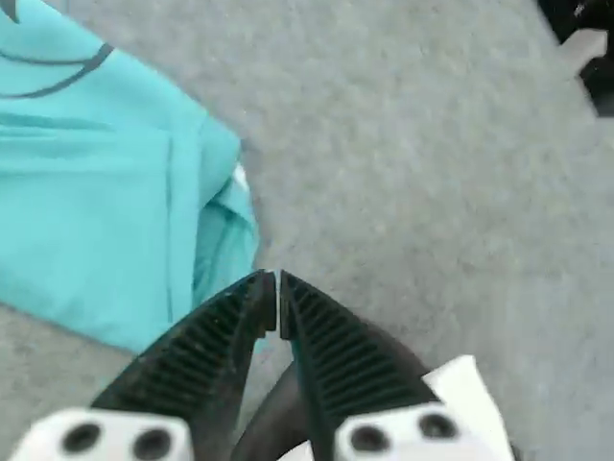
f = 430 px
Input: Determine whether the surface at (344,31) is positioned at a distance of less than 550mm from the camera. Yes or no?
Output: yes
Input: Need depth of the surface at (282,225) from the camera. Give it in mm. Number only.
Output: 234
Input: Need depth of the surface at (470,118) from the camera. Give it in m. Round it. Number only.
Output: 0.26
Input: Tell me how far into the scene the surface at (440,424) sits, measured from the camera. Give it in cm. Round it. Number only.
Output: 8
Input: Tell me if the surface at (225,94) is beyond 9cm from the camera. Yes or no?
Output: yes
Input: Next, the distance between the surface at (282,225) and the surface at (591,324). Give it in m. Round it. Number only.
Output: 0.24
